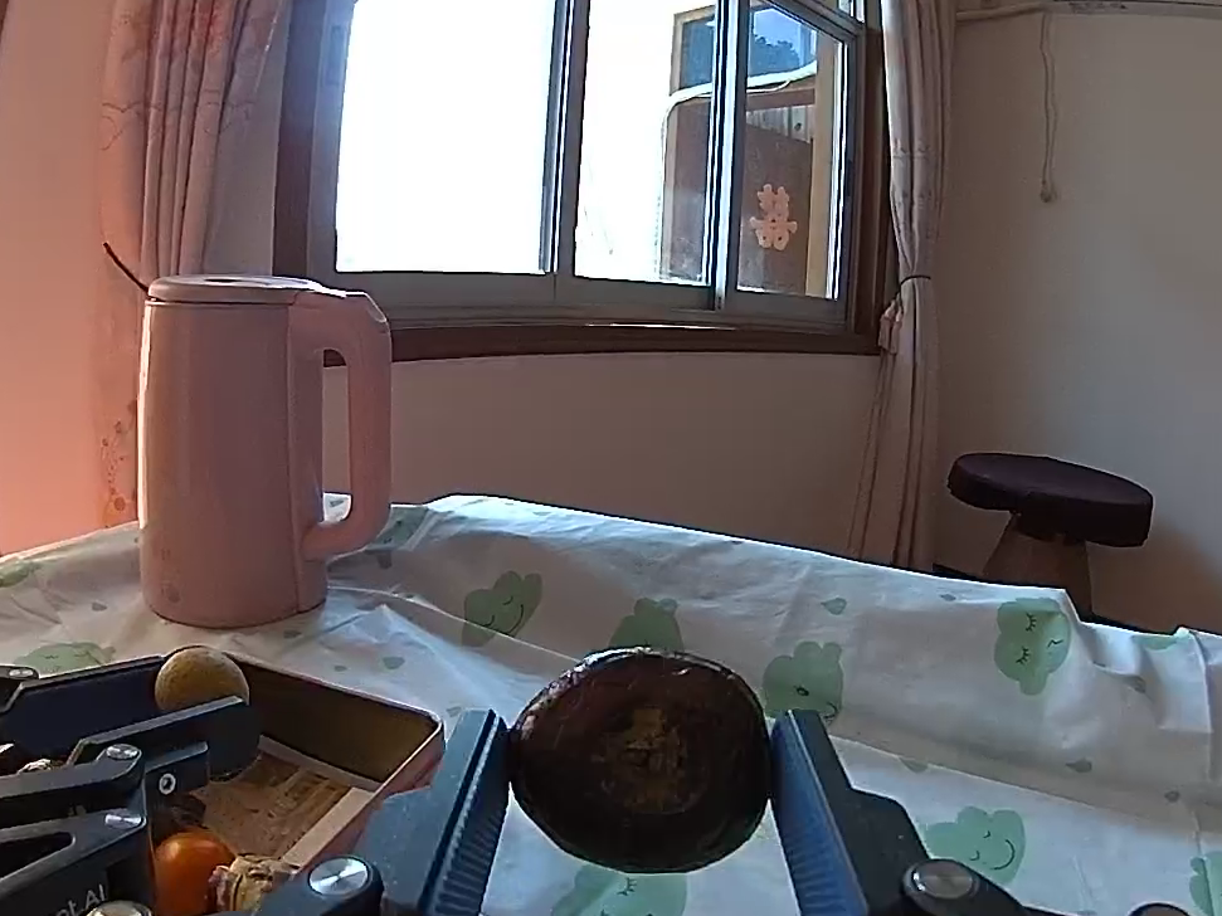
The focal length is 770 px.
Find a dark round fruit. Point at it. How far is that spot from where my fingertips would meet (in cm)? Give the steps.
Where the fingertips would meet: at (639, 742), depth ≈ 12.9 cm
Dark round fruit: at (641, 761), depth ≈ 11.3 cm
Ahead = object depth − fingertip depth = 11.3 − 12.9 = -1.6 cm
Right of the fingertips ≈ 0.0 cm
Down from the fingertips ≈ -0.1 cm
Straight-line distance = √(ahead² + right² + down²) = √((-1.6)² + 0.0² + (-0.1)²) = 1.6 cm
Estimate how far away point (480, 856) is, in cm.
9.5
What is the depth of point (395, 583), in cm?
49.8
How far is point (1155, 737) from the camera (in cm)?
30.2
